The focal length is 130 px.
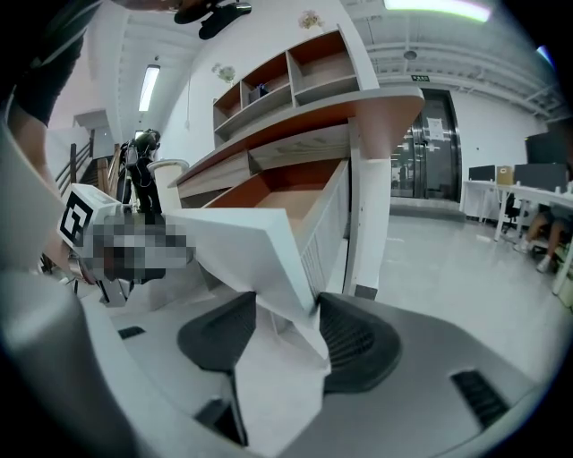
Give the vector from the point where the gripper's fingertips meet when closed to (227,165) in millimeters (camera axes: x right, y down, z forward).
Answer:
(-115, -185, 149)

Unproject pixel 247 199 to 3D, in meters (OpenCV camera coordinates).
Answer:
(-0.064, -0.046, 0.217)

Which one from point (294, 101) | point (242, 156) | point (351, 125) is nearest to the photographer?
point (351, 125)

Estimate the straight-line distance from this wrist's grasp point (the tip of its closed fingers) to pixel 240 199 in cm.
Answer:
15.5

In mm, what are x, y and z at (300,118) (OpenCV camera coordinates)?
(15, -117, 121)

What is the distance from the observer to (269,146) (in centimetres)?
19.4

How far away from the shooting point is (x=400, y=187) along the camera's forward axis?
5.688ft

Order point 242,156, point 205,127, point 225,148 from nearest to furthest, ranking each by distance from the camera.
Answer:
point 225,148 → point 242,156 → point 205,127

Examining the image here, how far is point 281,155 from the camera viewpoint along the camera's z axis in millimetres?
192

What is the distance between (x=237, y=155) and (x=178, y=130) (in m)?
1.764

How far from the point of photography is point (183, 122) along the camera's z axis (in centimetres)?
101.5

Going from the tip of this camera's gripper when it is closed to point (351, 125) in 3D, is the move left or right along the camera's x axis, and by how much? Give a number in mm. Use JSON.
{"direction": "right", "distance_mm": 79}

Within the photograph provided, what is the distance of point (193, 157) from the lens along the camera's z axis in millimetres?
1011

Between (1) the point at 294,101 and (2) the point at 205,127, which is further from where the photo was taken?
(2) the point at 205,127

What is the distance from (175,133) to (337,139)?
6.879ft

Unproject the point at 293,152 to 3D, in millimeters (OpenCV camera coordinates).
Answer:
(10, -109, 181)

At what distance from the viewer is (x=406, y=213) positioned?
1.556 metres

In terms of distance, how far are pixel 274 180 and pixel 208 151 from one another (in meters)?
0.935

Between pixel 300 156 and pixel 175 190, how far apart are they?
112.9cm

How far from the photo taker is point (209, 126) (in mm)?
766

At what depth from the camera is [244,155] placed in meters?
0.223

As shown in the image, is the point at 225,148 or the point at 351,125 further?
the point at 225,148

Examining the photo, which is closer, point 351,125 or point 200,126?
point 351,125

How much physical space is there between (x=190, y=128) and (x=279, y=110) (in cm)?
112.3

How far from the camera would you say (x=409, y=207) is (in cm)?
156.1
